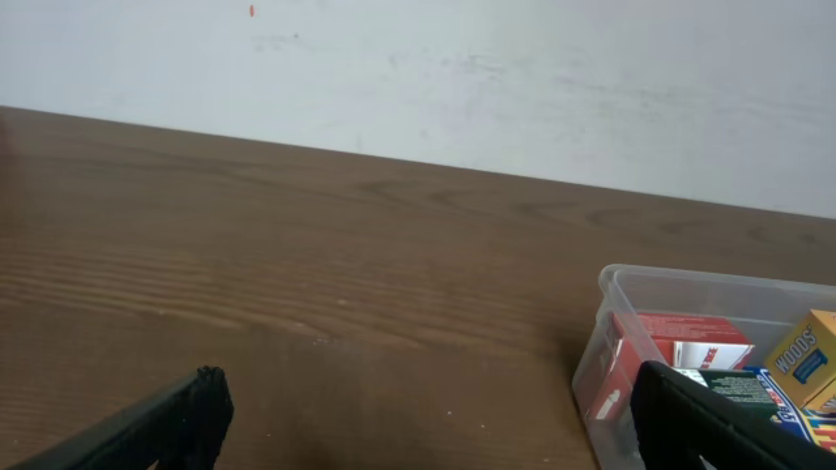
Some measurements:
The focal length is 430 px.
Looking down the gripper's axis, the fingertips are behind the yellow box located at column 802, row 358 by 14.9 cm.
The yellow box located at column 802, row 358 is positioned to the gripper's right.
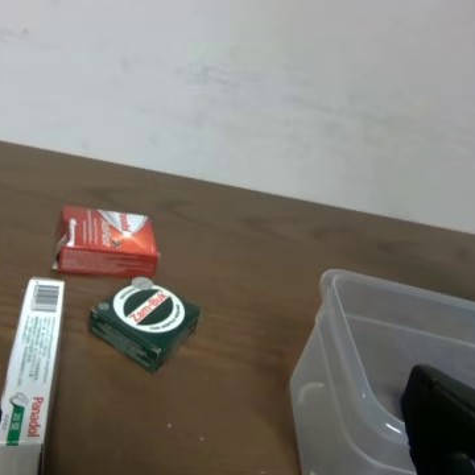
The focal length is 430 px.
Looking down the gripper's axis, the fingertips are behind the red box located at column 106, row 239 by 27.5 cm.
The red box located at column 106, row 239 is positioned to the gripper's left.
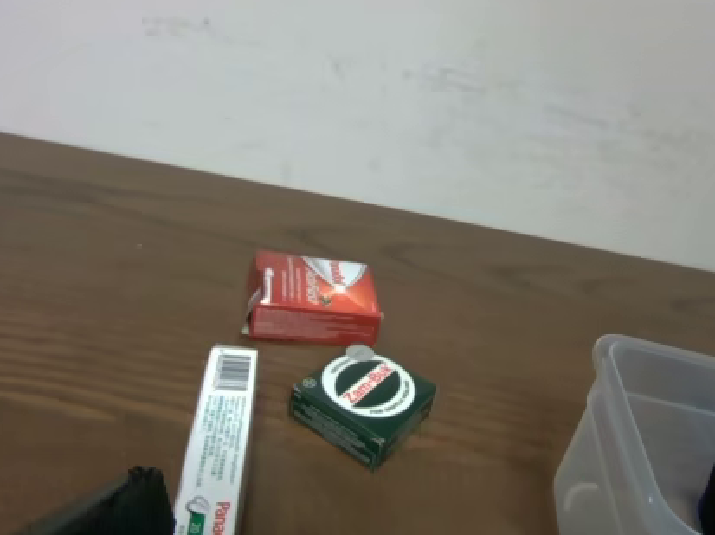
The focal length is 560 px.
Looking down the gripper's axis, the fingertips are behind the white Panadol box located at column 213, row 473 by 10.0 cm.
The dark green box located at column 362, row 402 is positioned to the gripper's left.
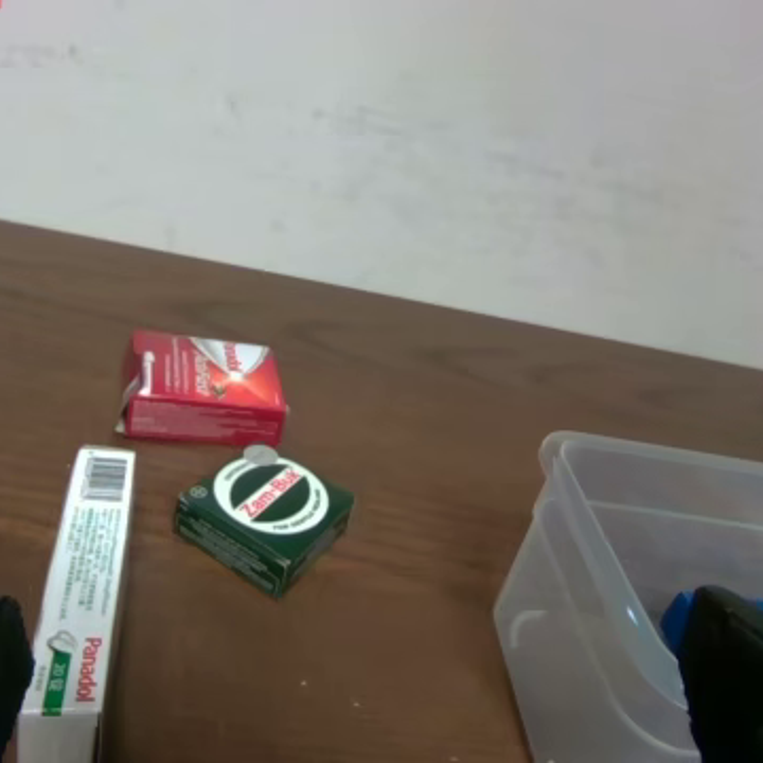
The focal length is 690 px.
Looking down the gripper's axis, the fingertips are behind the white Panadol box located at column 81, row 602 by 10.0 cm.
The red box located at column 202, row 384 is positioned to the gripper's left.
